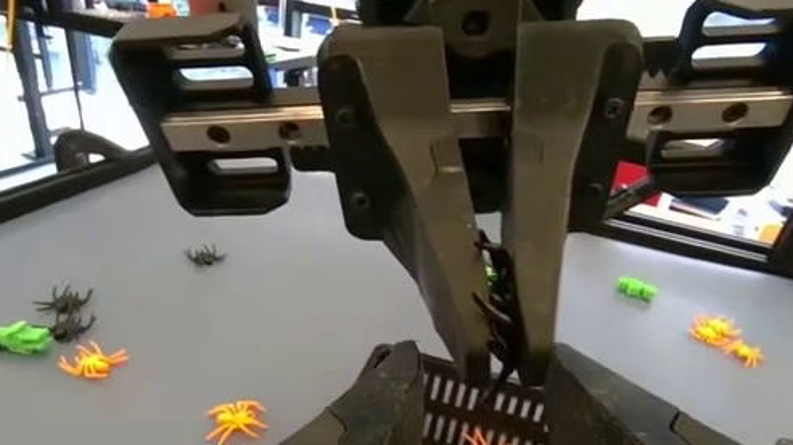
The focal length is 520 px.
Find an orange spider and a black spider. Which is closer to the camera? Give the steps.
Orange spider: at (95, 362), depth: about 30.7 cm
Black spider: at (66, 302), depth: about 35.2 cm
Compare the depths: 30.7 < 35.2
Answer: orange spider
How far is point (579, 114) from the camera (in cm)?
11.5
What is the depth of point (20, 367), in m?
0.299
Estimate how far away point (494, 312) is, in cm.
9.7
